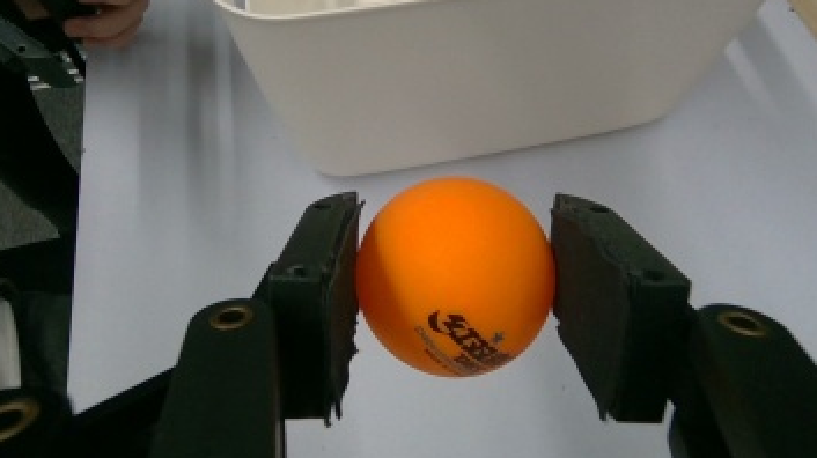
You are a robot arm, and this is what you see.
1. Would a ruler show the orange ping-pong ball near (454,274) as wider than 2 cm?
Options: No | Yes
Yes
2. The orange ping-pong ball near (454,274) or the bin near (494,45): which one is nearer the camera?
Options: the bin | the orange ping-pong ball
the orange ping-pong ball
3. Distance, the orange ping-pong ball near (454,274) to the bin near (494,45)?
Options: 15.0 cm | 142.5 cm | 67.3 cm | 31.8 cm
15.0 cm
